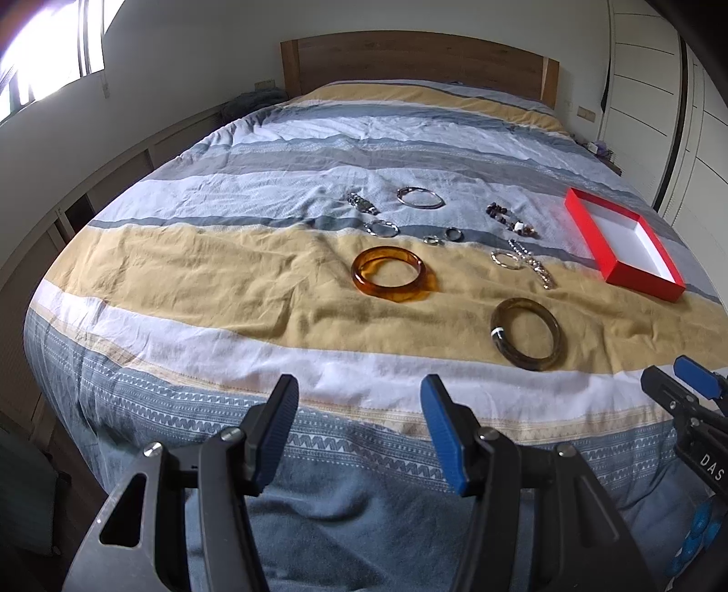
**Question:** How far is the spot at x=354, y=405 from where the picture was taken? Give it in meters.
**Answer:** 0.192 m.

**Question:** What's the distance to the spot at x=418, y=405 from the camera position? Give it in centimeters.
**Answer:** 18.5 cm.

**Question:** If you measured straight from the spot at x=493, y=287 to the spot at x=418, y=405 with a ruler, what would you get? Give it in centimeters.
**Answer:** 14.8 cm.

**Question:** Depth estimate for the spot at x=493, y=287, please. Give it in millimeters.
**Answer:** 259 mm.

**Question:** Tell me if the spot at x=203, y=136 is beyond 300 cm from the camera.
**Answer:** No.

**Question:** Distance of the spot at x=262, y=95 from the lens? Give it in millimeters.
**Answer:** 1427 mm.

